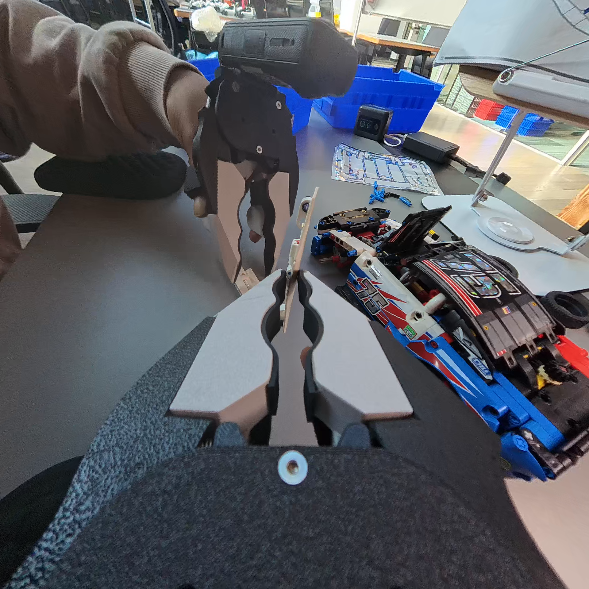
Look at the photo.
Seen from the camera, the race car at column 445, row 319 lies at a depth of 178 mm.
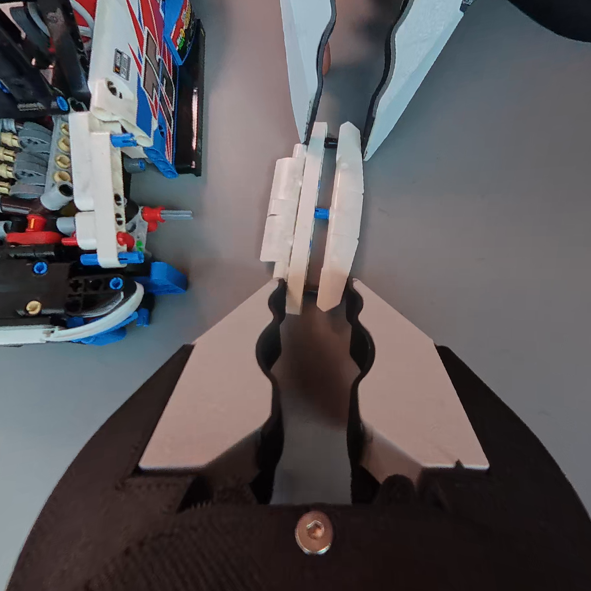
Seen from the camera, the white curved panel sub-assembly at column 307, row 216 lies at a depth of 162 mm.
